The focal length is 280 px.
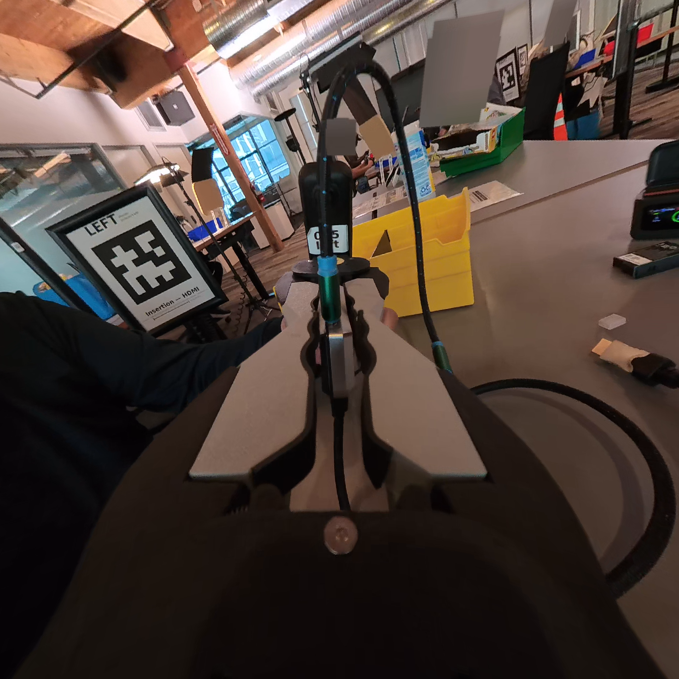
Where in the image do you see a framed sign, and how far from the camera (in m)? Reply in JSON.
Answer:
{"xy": [135, 257], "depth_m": 0.677}

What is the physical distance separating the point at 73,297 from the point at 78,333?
3.449 feet

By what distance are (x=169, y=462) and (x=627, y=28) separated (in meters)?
2.127

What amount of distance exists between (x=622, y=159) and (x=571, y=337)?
0.563 meters

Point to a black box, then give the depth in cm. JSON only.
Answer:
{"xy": [646, 259], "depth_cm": 29.8}

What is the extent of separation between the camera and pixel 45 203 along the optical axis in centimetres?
335.0

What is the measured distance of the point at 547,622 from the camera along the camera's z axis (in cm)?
4.1

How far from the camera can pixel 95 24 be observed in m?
3.505

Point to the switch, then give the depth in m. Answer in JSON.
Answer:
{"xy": [340, 360], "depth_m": 0.144}

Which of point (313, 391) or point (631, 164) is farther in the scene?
point (631, 164)

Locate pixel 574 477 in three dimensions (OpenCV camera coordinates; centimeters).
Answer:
(15.1, 8.9, 18.3)

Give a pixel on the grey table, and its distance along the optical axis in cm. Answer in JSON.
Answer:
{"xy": [551, 257], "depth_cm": 39.1}

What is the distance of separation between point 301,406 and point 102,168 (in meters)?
5.629

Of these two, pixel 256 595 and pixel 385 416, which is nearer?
pixel 256 595

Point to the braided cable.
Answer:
(411, 184)

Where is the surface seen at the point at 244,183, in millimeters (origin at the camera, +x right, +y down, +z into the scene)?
(-1602, -2644, 4824)

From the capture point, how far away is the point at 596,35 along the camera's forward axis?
4.713 metres

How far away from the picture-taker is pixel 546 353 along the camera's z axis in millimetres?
268

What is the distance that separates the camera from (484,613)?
0.136ft

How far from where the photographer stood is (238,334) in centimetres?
268.2

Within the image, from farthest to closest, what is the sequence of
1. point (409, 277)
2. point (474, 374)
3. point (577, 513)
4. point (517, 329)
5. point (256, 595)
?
point (409, 277), point (517, 329), point (474, 374), point (577, 513), point (256, 595)

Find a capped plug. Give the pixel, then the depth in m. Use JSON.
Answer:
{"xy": [621, 358], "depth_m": 0.220}

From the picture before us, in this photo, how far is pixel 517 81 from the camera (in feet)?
6.887
